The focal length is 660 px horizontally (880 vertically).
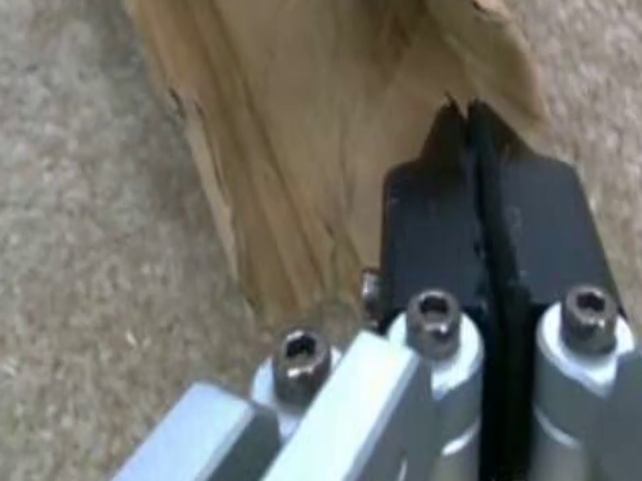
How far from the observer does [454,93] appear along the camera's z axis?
0.132m

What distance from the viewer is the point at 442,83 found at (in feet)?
0.436

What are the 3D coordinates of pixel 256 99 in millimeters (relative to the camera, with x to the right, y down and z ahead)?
(-13, -23, 141)

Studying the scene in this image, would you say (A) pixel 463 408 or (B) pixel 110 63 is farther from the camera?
(B) pixel 110 63

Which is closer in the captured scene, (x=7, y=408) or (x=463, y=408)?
(x=463, y=408)

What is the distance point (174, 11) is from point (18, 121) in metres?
0.047

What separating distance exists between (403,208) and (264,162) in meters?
0.040

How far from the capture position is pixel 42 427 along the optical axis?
0.148 metres

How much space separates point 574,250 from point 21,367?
117mm

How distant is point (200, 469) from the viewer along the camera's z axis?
0.071m

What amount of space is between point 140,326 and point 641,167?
108 mm

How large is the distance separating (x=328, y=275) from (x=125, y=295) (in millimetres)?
46

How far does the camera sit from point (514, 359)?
9.4cm

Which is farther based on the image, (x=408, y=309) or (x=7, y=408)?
(x=7, y=408)

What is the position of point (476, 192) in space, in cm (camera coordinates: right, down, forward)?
(2.7, -0.6, 11.2)

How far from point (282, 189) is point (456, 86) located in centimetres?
3.9

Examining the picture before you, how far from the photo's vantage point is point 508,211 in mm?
103

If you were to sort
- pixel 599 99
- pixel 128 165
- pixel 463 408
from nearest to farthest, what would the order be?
pixel 463 408, pixel 599 99, pixel 128 165

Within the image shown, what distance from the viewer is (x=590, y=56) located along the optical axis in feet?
0.439

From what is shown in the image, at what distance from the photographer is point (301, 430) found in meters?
0.072

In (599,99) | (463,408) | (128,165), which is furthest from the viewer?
(128,165)

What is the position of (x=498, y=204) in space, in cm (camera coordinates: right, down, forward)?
(2.9, -0.5, 10.6)

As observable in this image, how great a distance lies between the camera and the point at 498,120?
120mm
